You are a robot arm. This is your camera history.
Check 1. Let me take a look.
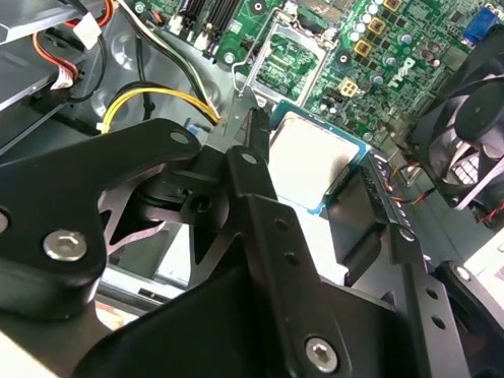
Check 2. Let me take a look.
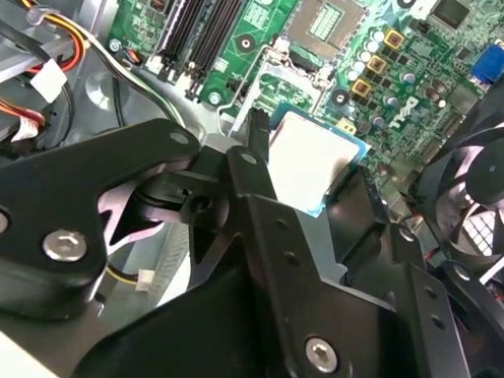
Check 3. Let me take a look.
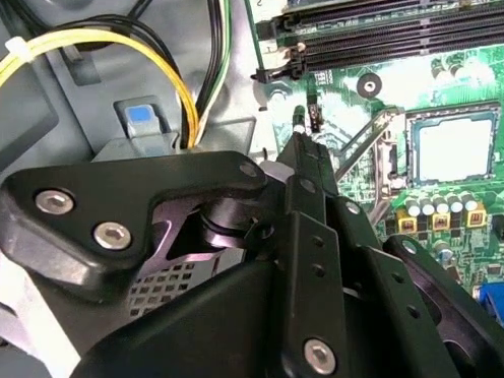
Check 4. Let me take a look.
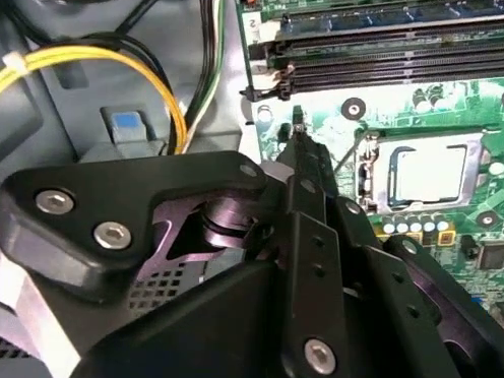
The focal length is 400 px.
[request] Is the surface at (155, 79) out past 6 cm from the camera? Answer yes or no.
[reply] yes
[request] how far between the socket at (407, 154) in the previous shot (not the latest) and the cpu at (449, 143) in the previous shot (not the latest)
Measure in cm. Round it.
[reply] 2 cm
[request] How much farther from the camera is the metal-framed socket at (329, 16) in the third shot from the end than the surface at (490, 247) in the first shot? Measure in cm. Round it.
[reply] 5 cm
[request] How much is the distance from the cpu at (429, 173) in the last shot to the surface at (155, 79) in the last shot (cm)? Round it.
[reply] 14 cm
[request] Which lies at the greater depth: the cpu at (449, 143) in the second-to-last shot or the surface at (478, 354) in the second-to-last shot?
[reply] the cpu at (449, 143) in the second-to-last shot
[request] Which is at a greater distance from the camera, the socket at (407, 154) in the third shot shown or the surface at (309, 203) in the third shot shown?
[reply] the socket at (407, 154) in the third shot shown
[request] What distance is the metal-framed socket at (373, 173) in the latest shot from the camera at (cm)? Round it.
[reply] 21 cm
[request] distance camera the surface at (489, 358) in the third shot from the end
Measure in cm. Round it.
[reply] 10 cm
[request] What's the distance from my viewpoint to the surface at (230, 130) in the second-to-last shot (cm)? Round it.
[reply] 21 cm
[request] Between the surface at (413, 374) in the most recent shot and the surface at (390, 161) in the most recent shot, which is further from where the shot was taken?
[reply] the surface at (390, 161) in the most recent shot
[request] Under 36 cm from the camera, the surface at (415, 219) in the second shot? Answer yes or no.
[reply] yes
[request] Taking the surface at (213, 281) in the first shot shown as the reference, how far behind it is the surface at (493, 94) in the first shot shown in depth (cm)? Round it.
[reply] 14 cm
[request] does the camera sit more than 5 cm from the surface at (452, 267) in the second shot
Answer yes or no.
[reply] yes
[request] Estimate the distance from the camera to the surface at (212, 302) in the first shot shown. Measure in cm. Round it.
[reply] 7 cm
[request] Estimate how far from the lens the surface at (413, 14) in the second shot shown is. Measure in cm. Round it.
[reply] 25 cm
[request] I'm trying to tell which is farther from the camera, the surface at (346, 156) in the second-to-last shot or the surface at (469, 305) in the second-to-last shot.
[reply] the surface at (346, 156) in the second-to-last shot
